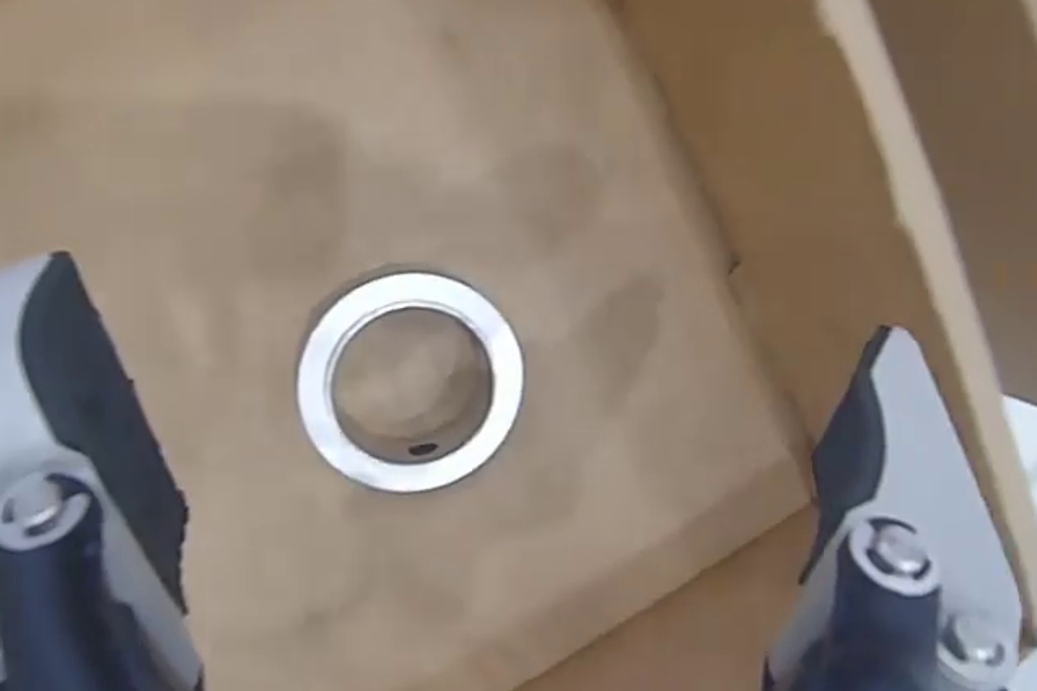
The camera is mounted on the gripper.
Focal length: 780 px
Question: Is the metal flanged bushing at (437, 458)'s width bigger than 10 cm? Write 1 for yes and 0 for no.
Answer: 0

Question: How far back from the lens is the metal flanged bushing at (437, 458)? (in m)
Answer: 0.173 m.

